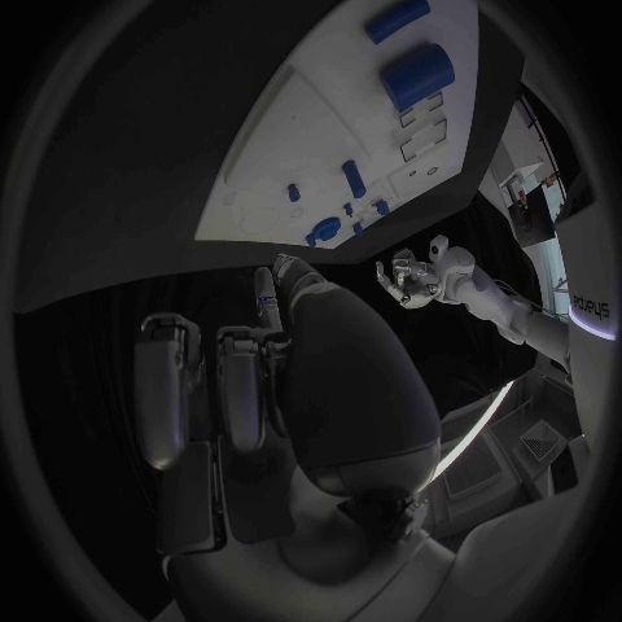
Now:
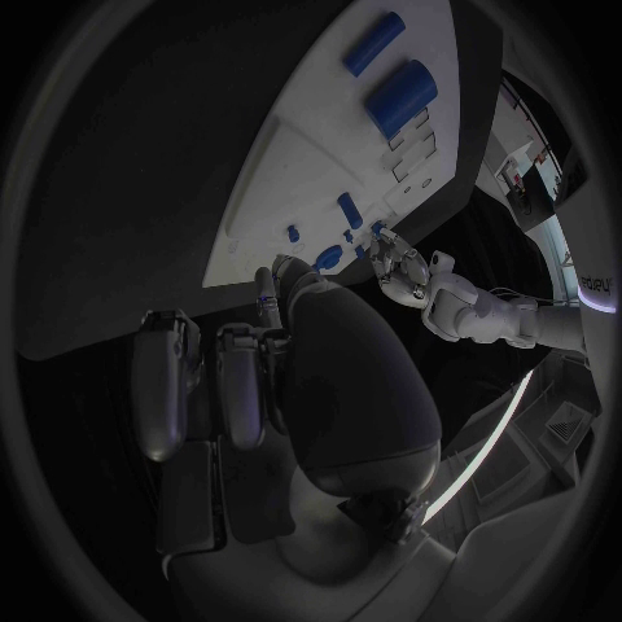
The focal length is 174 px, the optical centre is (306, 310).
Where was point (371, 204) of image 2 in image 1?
[375, 179]
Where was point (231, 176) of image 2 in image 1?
[236, 122]
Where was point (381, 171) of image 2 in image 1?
[389, 147]
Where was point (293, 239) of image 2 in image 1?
[293, 198]
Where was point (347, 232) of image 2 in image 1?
[348, 205]
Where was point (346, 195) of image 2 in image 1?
[352, 162]
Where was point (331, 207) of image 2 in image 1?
[335, 172]
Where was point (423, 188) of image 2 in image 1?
[428, 175]
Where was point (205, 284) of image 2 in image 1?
[197, 236]
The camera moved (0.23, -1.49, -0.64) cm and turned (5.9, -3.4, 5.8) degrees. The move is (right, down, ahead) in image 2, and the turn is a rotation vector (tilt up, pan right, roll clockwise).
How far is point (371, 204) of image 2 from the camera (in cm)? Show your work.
Match in image 1: (375, 179)
Lens distortion: too large to triangulate
Depth by eye ≈ 26.3 cm
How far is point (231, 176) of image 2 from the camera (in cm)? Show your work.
Match in image 1: (236, 122)
Lens distortion: too large to triangulate
Depth by eye ≈ 13.6 cm
